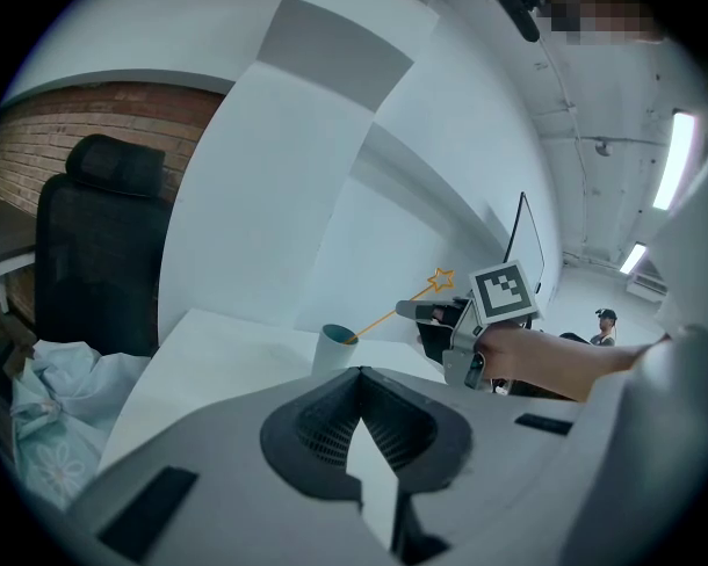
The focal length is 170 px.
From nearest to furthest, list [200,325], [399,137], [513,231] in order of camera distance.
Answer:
[200,325] < [399,137] < [513,231]

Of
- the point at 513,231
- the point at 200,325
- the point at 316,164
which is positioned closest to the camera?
the point at 200,325

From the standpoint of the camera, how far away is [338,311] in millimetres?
767

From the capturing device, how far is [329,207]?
1.495 feet

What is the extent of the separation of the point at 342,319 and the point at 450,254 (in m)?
0.731

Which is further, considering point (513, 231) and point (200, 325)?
point (513, 231)

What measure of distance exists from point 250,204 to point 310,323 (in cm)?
51.4

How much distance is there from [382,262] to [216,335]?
669 millimetres

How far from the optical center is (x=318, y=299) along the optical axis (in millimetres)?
716

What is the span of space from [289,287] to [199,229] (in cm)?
28.3

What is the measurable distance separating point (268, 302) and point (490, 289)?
0.492m

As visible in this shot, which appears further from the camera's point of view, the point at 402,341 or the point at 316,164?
the point at 402,341

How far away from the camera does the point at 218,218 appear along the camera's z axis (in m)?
0.356

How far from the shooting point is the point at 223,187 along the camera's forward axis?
1.115 feet

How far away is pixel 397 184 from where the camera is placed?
0.704 meters

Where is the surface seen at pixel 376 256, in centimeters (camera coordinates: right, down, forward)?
(10.0, -11.6, 76.5)

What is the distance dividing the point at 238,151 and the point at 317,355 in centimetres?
51.4

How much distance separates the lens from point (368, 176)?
25.45 inches

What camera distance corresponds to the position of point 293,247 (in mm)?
449

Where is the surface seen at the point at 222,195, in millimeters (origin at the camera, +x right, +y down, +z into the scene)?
(-322, -215, 345)

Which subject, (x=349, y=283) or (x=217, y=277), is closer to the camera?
(x=217, y=277)

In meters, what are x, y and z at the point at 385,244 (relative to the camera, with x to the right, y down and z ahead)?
(0.143, -0.175, 0.765)

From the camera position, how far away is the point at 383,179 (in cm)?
67.2
